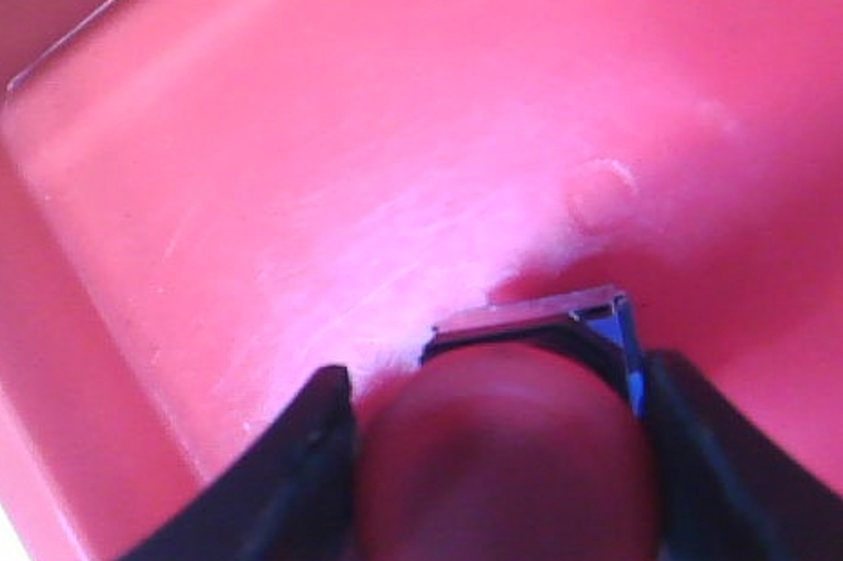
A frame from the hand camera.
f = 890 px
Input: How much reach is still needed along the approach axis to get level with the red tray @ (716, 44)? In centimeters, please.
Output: 8.9 centimeters
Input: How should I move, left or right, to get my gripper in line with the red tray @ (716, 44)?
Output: right
